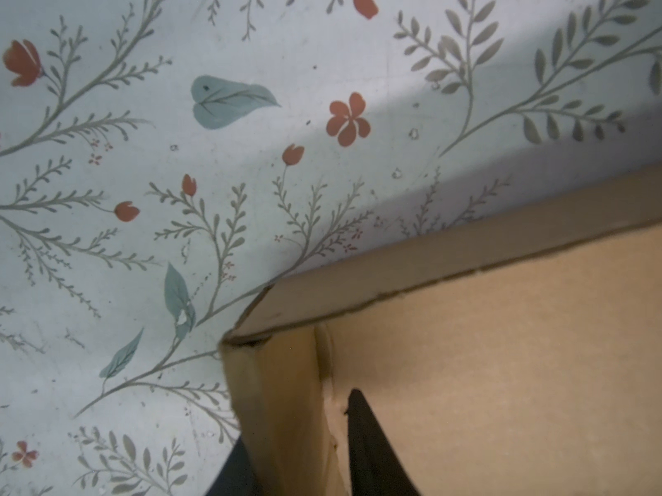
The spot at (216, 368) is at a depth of 11.3cm.
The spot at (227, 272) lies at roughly 10.9cm from the camera.
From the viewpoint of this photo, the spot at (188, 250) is 10.8cm away.
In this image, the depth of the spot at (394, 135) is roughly 10.5cm.
